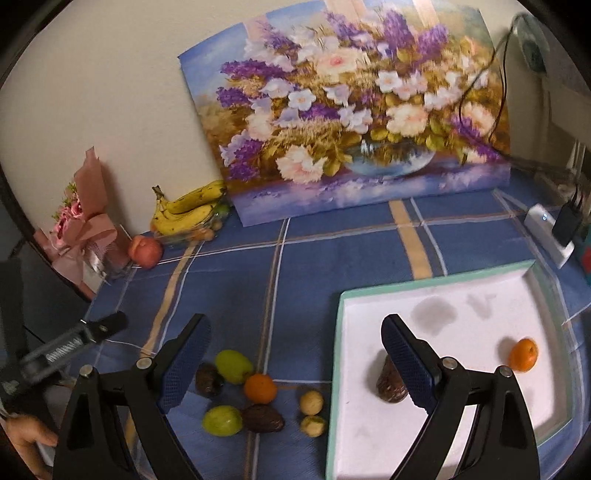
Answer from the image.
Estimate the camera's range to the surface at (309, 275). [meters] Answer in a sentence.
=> In camera coordinates, the surface at (309, 275) has a depth of 0.322m.
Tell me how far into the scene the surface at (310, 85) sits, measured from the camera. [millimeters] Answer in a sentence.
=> Looking through the camera, the surface at (310, 85) is about 285mm away.
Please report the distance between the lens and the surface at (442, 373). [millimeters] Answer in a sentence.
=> Relative to the camera, the surface at (442, 373) sits at a depth of 61mm.
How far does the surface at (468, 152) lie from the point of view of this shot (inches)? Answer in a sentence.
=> The distance between the lens and the surface at (468, 152) is 11.4in.
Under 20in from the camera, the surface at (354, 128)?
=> Yep
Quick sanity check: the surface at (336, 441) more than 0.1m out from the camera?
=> Yep
